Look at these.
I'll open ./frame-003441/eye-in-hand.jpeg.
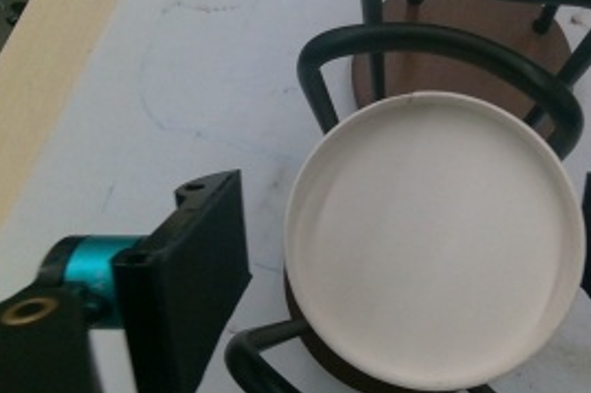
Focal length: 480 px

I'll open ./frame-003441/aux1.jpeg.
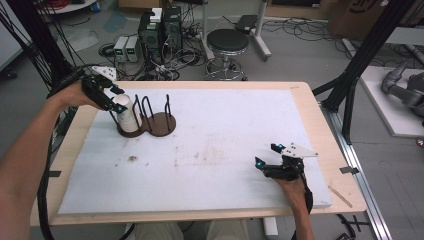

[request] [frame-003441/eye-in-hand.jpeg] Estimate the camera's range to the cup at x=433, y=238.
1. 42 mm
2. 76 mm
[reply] 2.
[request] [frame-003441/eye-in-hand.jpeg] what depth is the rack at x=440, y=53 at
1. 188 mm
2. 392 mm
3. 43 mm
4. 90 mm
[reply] 4.
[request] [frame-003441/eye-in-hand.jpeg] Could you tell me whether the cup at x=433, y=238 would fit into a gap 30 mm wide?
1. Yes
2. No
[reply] 2.
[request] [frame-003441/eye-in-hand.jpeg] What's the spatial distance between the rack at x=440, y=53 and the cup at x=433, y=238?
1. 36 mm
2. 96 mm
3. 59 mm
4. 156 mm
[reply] 1.
